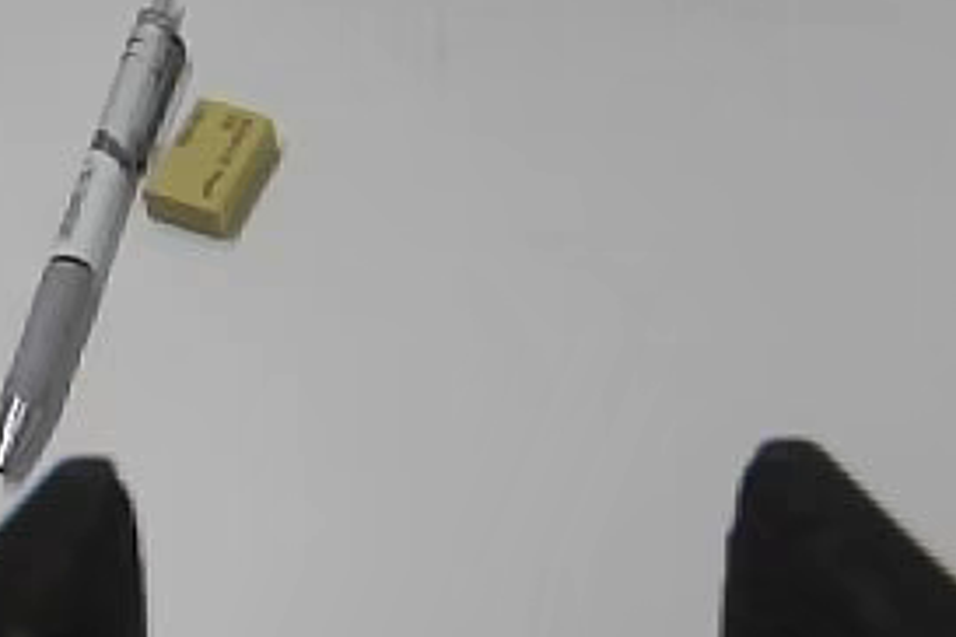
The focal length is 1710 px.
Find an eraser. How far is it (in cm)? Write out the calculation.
Location: (211, 166)
Endpoints: (183, 226), (242, 107)
Span in the image = √((242 - 183)² + (226 - 107)²) = 133 px
Real span ≈ 3.3 cm
Distance from the camera = focal length × real span / span in the image = 1710 × 3.3 / 133 = 42.4 cm
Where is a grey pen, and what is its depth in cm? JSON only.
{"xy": [96, 222], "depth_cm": 40.4}
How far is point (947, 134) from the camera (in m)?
0.43
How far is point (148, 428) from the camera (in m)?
0.38
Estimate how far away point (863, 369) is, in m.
0.39
